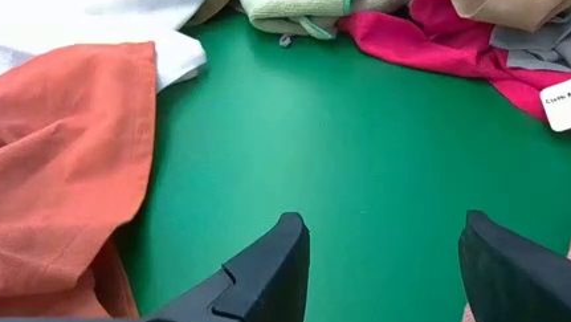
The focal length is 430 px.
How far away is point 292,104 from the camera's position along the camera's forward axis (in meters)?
0.343

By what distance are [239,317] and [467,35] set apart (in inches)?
14.36

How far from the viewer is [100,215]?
25.1cm

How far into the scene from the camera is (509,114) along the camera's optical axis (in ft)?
1.030

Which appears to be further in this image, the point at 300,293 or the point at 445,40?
the point at 445,40

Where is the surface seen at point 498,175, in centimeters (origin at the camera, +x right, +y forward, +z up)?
(14.3, 27.1, -1.0)

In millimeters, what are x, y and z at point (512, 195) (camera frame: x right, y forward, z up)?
(145, 258, -22)

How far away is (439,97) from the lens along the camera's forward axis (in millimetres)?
337

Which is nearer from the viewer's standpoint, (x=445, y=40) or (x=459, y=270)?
(x=459, y=270)

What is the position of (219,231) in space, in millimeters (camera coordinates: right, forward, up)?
(-37, 253, -40)

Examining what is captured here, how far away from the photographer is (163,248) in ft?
0.810

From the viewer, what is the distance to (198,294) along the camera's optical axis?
0.067 m

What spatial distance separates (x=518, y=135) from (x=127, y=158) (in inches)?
10.62

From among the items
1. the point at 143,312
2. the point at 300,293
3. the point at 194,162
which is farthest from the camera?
the point at 194,162

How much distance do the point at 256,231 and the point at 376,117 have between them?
0.443ft

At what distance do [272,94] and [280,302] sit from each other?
28.9cm

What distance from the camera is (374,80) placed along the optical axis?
36.0 cm

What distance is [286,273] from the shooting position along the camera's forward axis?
0.080 meters

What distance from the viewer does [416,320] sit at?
20.4 centimetres

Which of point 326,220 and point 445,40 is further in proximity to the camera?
point 445,40

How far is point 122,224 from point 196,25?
26.9cm

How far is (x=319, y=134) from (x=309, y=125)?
1.3 cm

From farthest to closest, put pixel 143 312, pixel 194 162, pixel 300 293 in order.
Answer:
pixel 194 162
pixel 143 312
pixel 300 293
